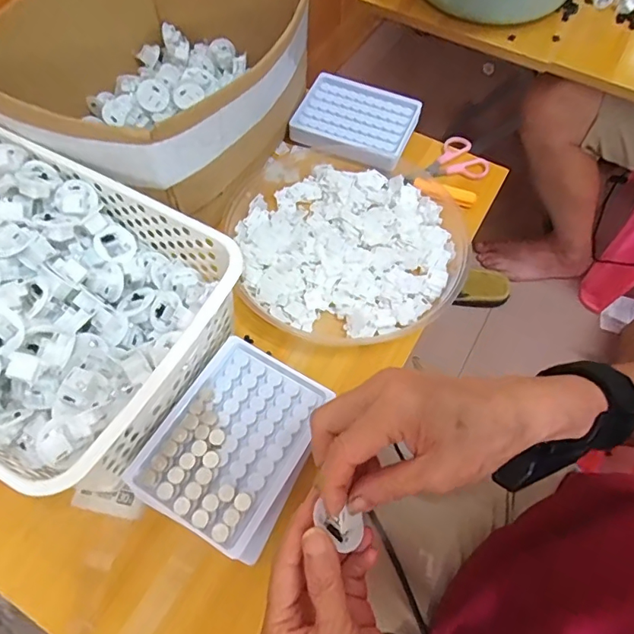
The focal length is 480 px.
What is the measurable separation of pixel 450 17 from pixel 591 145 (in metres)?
0.310

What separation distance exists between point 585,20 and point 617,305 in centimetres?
59.3

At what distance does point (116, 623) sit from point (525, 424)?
0.316 meters

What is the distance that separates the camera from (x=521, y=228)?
1.055m

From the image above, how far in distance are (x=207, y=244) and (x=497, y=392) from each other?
0.773ft

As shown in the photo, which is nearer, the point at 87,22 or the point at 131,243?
the point at 131,243

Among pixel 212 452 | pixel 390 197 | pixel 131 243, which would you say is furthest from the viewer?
pixel 390 197

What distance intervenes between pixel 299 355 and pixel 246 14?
0.389 m

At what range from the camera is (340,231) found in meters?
0.495

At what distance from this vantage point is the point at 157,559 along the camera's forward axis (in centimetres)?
37.8

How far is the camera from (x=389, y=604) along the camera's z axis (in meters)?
0.399

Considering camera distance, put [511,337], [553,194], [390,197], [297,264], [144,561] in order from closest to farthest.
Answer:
1. [144,561]
2. [297,264]
3. [390,197]
4. [553,194]
5. [511,337]

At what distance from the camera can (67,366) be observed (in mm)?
330

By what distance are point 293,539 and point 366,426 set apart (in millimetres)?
85

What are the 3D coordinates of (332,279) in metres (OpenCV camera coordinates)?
(0.015, -0.036, 0.463)

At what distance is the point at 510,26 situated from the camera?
0.672 meters

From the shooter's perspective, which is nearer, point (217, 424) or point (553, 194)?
point (217, 424)

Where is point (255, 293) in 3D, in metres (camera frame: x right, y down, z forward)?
(-0.058, -0.023, 0.457)

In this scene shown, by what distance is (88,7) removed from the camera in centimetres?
52.4

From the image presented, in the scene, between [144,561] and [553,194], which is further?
[553,194]

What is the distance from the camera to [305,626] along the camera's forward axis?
10.12 inches

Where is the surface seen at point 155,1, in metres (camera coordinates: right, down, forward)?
(-0.185, -0.362, 0.553)

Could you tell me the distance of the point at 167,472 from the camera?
333 millimetres
